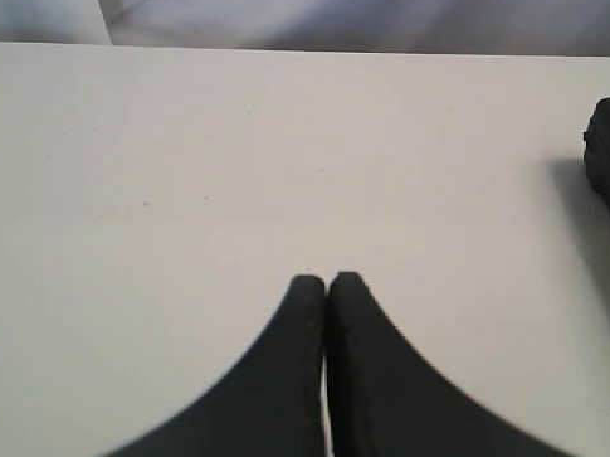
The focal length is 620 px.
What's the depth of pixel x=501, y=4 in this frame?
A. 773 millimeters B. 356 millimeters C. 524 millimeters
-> A
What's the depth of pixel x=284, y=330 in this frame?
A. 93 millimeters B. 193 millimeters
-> A
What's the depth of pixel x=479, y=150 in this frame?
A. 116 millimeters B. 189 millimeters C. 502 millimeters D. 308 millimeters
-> C
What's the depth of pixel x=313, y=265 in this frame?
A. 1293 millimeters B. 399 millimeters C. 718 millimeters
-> B
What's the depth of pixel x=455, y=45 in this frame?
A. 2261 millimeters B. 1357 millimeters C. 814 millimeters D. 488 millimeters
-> C
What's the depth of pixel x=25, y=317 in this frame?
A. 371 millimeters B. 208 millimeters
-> A
